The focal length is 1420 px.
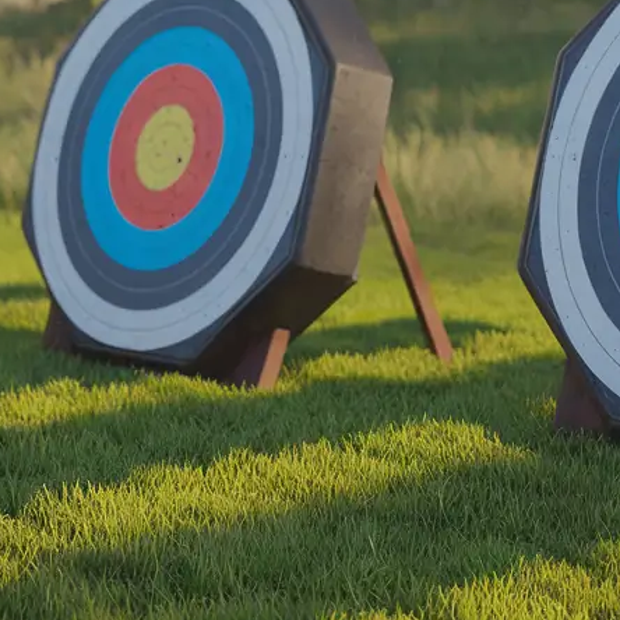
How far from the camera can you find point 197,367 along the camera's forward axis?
4.87 metres

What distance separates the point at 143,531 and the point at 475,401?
1.69 meters

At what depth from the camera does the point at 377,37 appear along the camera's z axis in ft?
80.9

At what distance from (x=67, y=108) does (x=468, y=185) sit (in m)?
5.03

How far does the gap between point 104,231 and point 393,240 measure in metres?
1.14

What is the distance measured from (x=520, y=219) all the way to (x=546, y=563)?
713 centimetres

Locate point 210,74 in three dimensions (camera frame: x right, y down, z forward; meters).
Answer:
(-0.37, -0.87, 5.22)

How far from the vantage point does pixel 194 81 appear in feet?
17.3

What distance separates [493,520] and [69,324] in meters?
2.49

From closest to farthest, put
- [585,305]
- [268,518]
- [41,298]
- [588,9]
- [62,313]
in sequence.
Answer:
[268,518] → [585,305] → [62,313] → [41,298] → [588,9]

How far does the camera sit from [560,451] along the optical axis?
389 centimetres

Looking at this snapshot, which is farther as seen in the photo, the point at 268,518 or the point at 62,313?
the point at 62,313

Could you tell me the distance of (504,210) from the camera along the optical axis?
9.99m

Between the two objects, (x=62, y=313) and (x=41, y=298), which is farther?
(x=41, y=298)

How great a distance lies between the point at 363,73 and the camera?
4.74m

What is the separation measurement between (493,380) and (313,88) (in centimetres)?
120

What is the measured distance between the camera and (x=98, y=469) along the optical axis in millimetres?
3709

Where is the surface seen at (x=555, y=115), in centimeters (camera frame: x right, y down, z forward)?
(76, -60, 437)

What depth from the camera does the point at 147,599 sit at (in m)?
2.74

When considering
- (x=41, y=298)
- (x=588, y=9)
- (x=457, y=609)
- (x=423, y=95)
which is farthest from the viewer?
(x=588, y=9)

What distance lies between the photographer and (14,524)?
10.5ft

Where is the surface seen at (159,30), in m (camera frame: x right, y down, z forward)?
(-0.58, -1.09, 5.52)

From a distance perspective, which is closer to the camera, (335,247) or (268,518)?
(268,518)
